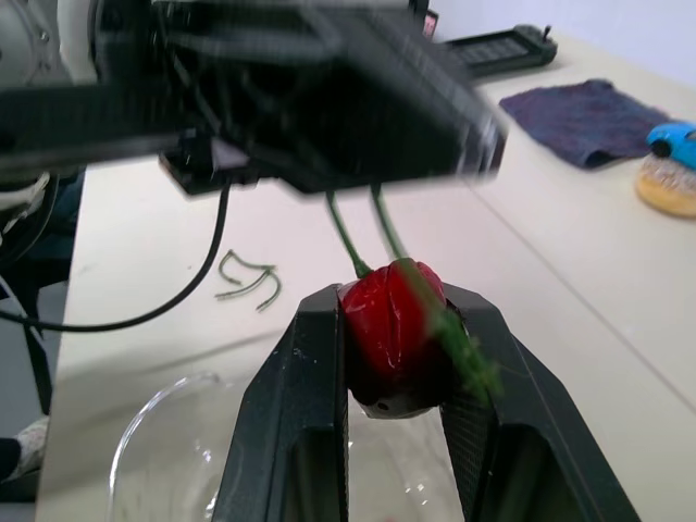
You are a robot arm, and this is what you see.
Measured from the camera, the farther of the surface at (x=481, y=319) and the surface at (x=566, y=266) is the surface at (x=566, y=266).
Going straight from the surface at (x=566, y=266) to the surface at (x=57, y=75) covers 13.8 in.
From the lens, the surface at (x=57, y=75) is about 5.7 in away.
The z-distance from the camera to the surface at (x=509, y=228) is 15.1 in.
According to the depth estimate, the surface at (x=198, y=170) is 4.2 in from the camera.
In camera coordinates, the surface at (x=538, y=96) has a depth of 21.5 in.
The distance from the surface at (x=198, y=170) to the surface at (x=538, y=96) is 21.9 in.
